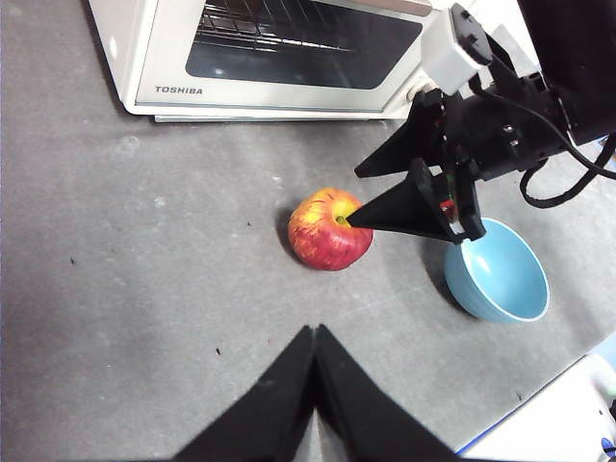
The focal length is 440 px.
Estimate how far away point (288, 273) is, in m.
0.402
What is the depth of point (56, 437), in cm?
26.4
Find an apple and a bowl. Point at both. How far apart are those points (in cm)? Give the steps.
Apple: at (331, 229), depth ~ 37.6 cm
Bowl: at (497, 272), depth ~ 52.3 cm
Offset across the image ~ 20.9 cm
Depth offset = 52.3 - 37.6 = 14.7 cm
Straight-line distance = sqrt(offset across the image**2 + depth offset**2) = sqrt(20.9**2 + 14.7**2) = 25.6 cm
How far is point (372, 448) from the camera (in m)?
0.066
